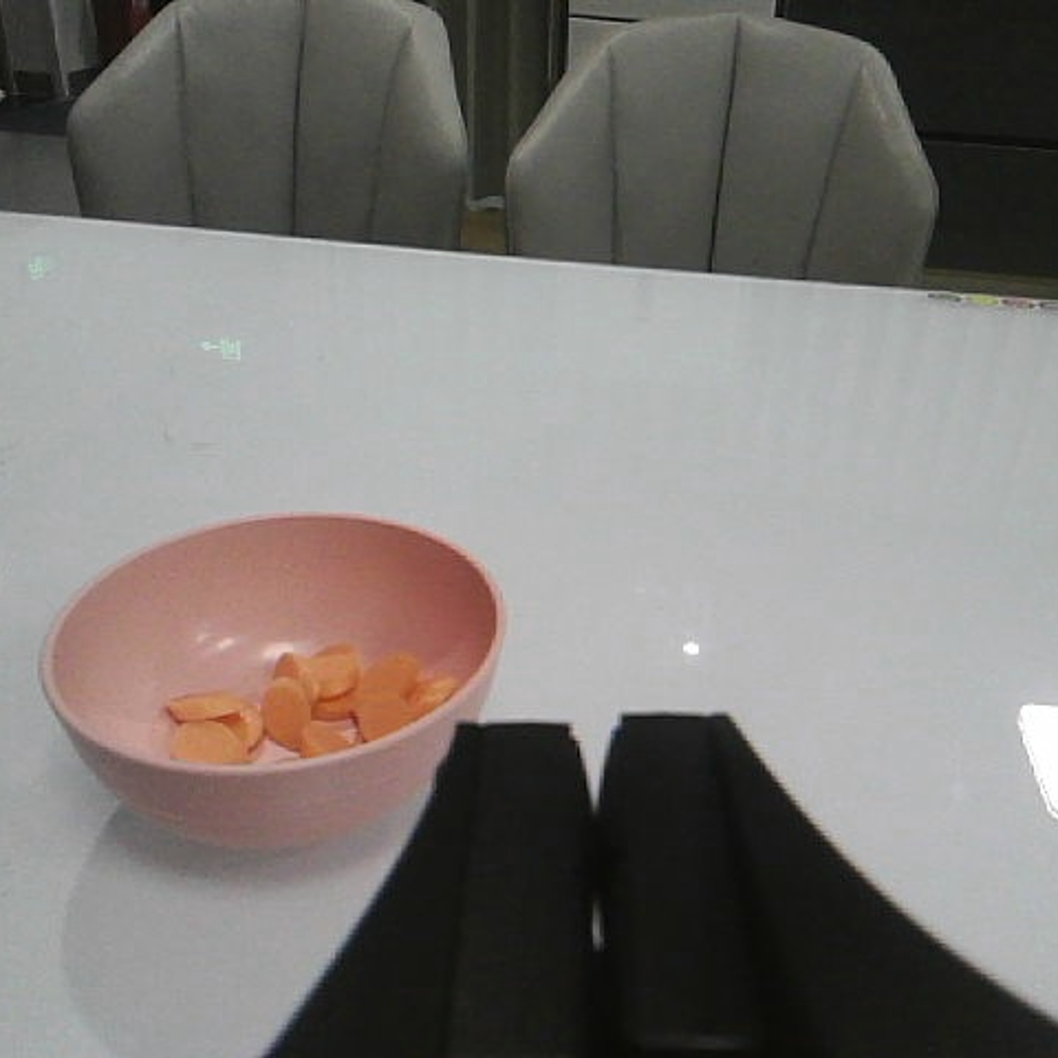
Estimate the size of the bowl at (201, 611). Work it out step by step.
Real size ≈ 12.2 cm
Edge pixels: (42, 681), (490, 681)
Size in pixels = 490 − 42 = 448 px
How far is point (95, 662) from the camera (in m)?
0.34
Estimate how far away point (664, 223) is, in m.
1.29
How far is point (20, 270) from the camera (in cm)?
80.6
